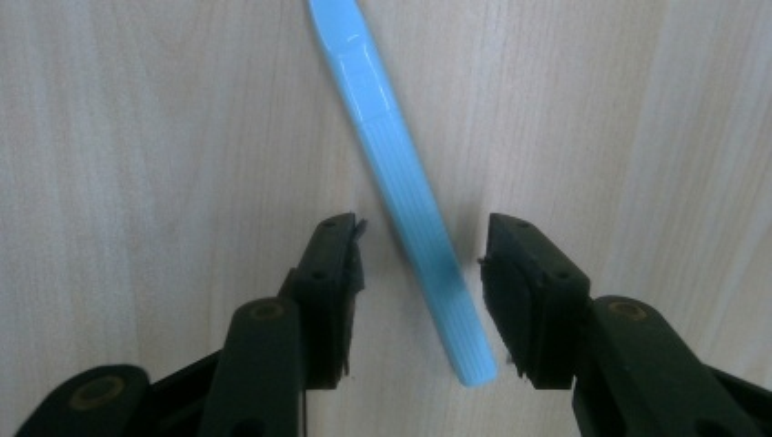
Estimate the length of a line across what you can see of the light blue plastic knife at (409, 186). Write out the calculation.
Physical size ~ 1.2 cm
Edges: (385, 196), (426, 180)
Size in pixels = sqrt((426 - 385)**2 + (196 - 180)**2) = 44 px
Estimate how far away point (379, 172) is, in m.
0.105
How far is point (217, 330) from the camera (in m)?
0.122
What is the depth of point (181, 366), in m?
0.124
